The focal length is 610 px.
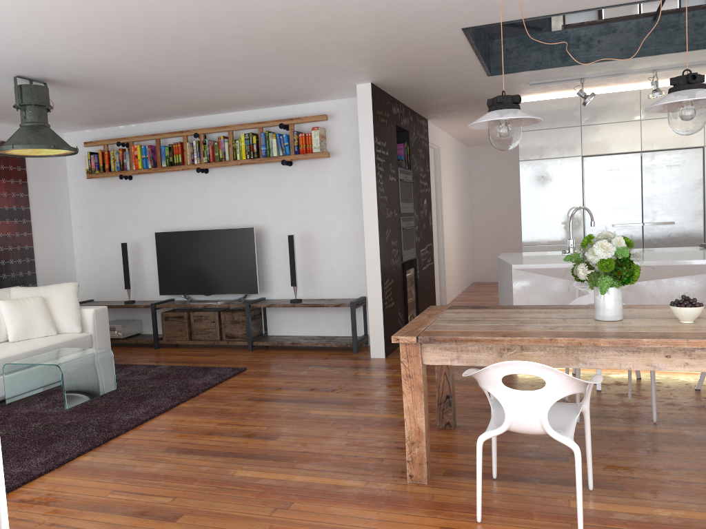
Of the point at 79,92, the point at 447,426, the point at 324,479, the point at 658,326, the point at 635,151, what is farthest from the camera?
the point at 635,151

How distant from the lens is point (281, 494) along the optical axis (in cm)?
294

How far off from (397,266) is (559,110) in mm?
2383

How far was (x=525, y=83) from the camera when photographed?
584 centimetres

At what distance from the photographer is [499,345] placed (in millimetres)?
2799

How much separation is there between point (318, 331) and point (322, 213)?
1.25 m

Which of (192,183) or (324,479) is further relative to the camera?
(192,183)

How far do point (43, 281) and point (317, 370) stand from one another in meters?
3.64

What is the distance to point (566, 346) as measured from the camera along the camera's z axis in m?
2.71

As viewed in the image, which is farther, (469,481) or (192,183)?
(192,183)

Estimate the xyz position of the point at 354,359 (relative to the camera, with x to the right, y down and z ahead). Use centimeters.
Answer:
(1, 88, 566)

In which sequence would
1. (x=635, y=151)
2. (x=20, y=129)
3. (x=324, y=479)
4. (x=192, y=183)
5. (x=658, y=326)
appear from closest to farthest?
(x=658, y=326)
(x=324, y=479)
(x=20, y=129)
(x=635, y=151)
(x=192, y=183)

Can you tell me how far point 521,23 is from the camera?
16.3 ft

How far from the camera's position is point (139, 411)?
4.33 meters

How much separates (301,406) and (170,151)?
11.8 feet

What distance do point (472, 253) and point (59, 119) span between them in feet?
24.2

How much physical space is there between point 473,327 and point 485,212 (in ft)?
28.0

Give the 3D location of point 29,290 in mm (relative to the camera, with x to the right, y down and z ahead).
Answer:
(-2995, 239, 5658)

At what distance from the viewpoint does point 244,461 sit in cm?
337

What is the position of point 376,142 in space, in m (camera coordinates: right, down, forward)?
(0.22, -1.11, 5.57)

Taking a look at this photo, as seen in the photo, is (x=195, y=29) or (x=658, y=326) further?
(x=195, y=29)

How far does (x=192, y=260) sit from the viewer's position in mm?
6631

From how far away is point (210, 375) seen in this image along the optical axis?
207 inches
